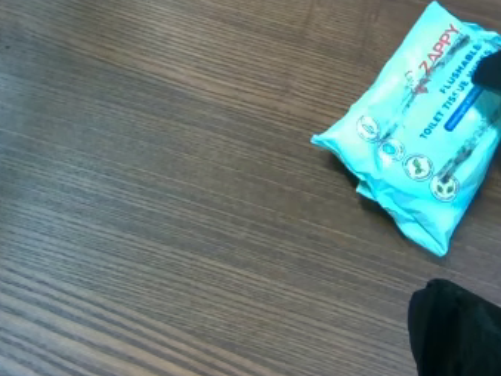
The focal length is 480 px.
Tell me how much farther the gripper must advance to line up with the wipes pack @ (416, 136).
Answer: About 146 mm along the axis.
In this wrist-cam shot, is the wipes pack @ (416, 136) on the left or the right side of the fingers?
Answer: Going by the photo, right.
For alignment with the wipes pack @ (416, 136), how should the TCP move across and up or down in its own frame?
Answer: You'd move 114 mm to the right and 34 mm down.
